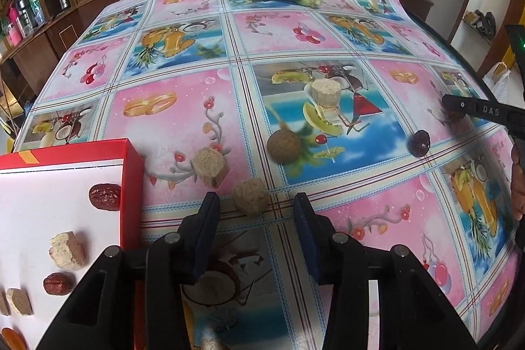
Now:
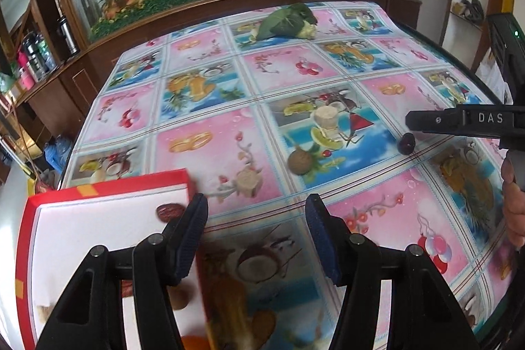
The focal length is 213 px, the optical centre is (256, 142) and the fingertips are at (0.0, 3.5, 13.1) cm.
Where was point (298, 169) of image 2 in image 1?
[280, 156]
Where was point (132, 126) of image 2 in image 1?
[92, 83]
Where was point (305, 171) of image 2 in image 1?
[289, 159]
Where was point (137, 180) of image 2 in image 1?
[75, 148]
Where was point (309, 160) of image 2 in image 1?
[296, 145]
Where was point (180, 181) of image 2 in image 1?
[120, 155]
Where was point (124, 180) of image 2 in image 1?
[65, 147]
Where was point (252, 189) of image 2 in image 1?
[214, 176]
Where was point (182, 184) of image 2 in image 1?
[121, 159]
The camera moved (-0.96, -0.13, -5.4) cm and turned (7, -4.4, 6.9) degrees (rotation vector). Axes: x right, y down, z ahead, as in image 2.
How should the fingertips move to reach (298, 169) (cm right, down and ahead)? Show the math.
In image 1: (280, 156)
Lens distortion: too large to triangulate
Depth by eye: about 18.5 cm
Right of the camera = (x - centre x) * depth / focal length = (298 - 256) * 18.5 / 213 = 3.6 cm
Down from the camera = (y - centre y) * depth / focal length = (169 - 142) * 18.5 / 213 = 2.3 cm
From the fingertips = (right, down, depth) - fingertips = (3.6, 2.3, 18.5) - (0.0, 3.5, 13.1) = (3.6, -1.2, 5.4) cm
Between the fingers? no
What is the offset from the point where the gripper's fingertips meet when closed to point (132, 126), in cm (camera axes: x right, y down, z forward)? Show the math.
In image 1: (92, 83)
Lens distortion: too large to triangulate
Depth by eye: about 26.9 cm
Right of the camera: about -18.0 cm
Down from the camera: about -2.3 cm
From the fingertips = (right, down, depth) - fingertips = (-18.0, -2.3, 26.9) - (0.0, 3.5, 13.1) = (-18.0, -5.8, 13.8) cm
Between the fingers? no
